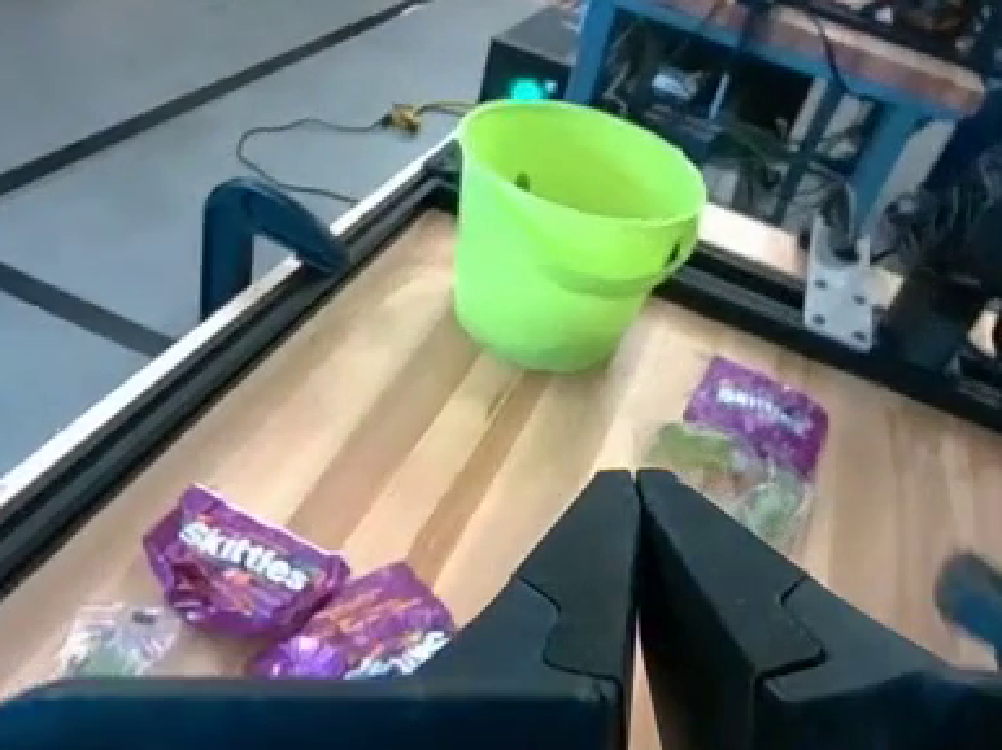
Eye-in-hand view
[request] What would you say the width of the lime green bucket at [572, 232] is? Give it in centimeters. Round it.
[reply] Roughly 12 centimetres
[request] How much distance separates the camera from the lime green bucket at [572, 232]? Give it in centimeters. Round it.
[reply] Roughly 43 centimetres
